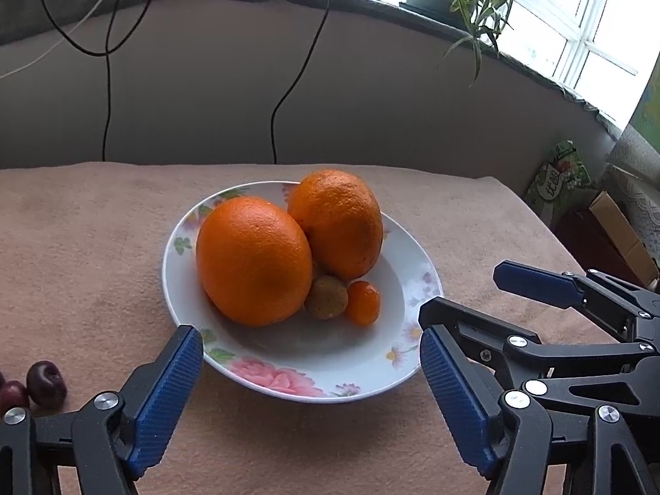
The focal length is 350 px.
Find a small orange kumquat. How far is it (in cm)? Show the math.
Position in the image: (364, 303)
Endpoints: (360, 327), (366, 281)
Span in the image = √((366 − 360)² + (327 − 281)²) = 46 px
Actual span ≈ 2.9 cm
Depth = focal length × actual span ÷ span in the image = 350 × 2.9 ÷ 46 = 22.1 cm
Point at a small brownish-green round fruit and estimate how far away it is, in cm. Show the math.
Position in the image: (327, 297)
Endpoints: (320, 319), (336, 278)
Span in the image = √((336 − 320)² + (319 − 278)²) = 44 px
Actual span ≈ 2.7 cm
Depth = focal length × actual span ÷ span in the image = 350 × 2.7 ÷ 44 = 21.5 cm
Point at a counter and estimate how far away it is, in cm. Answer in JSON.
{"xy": [35, 235], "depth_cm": 20.9}
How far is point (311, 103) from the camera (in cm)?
46.3
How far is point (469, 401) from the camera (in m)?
0.073
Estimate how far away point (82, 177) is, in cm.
26.8
